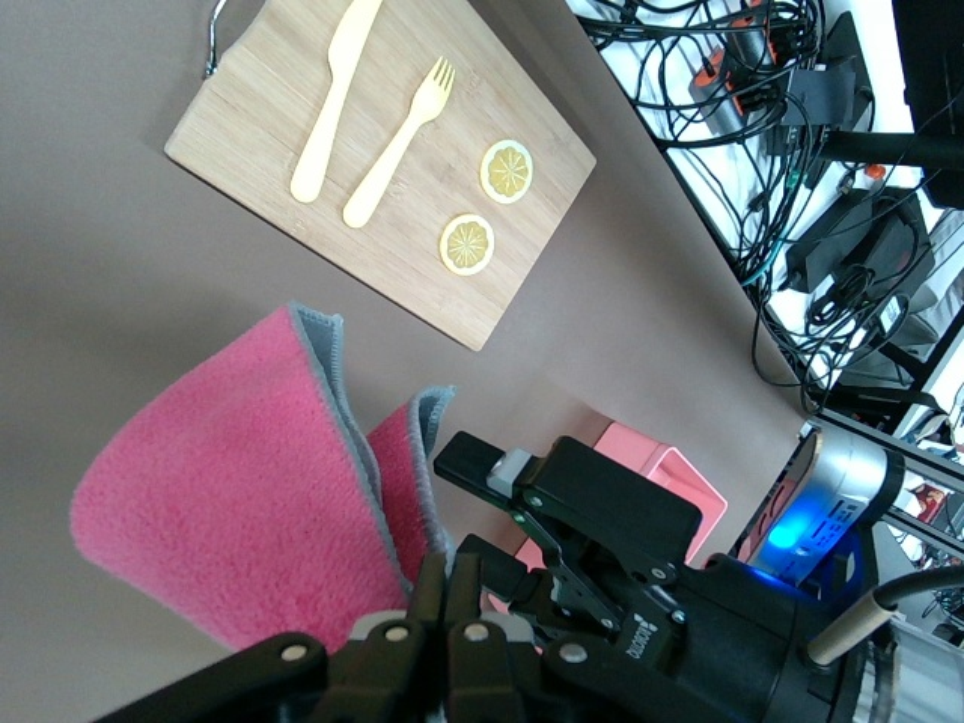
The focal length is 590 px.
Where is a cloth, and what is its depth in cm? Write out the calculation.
Pixel: (226, 511)
Opposite edges: (194, 622), (344, 386)
Size in pixels = √((344 - 194)² + (622 - 386)²) = 280 px
Actual size ≈ 8.4 cm
Depth = focal length · actual size / size in pixels = 590 · 8.4 / 280 = 17.7 cm
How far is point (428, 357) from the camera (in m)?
0.587
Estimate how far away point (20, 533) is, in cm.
43.9
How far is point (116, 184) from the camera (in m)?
0.395
